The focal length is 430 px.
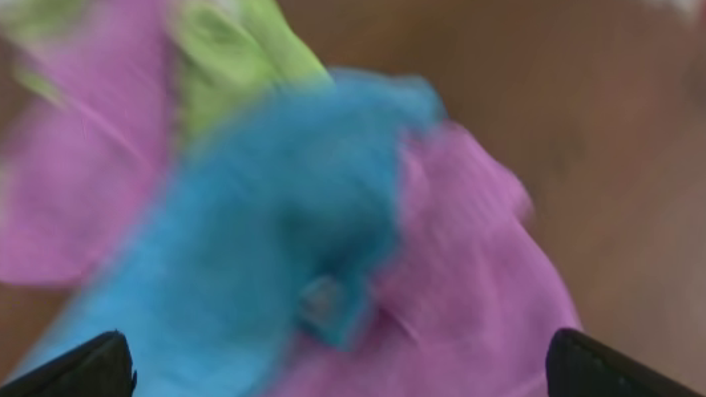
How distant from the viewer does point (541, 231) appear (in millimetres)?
268

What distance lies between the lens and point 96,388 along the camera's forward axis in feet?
0.258

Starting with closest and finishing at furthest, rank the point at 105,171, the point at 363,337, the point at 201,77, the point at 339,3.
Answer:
the point at 363,337, the point at 105,171, the point at 201,77, the point at 339,3

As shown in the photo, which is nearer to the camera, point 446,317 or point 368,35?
point 446,317

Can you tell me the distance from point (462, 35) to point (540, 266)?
0.196 metres

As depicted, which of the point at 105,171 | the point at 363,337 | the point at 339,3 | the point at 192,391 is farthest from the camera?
the point at 339,3

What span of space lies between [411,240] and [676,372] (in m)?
0.152

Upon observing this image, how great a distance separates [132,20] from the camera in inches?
11.08

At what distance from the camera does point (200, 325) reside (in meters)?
0.218

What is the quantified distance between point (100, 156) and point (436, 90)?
9.24 inches

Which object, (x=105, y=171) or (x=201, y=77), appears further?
(x=201, y=77)

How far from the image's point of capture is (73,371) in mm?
72

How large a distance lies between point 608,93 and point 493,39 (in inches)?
3.64

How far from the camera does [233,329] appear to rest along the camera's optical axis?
0.221m

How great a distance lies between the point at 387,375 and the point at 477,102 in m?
0.199

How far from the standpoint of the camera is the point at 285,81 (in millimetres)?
292

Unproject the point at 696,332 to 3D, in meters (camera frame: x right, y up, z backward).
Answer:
(0.185, -0.073, -0.238)

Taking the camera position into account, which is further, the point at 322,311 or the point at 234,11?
the point at 234,11

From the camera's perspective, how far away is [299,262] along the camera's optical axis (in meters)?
0.241

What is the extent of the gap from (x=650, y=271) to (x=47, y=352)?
34.9 cm

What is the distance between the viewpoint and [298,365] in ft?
0.767

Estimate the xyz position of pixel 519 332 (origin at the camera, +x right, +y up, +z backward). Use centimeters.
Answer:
(9.1, -7.4, -23.9)

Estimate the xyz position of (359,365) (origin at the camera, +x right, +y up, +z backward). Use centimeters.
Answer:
(0.3, -9.1, -23.3)
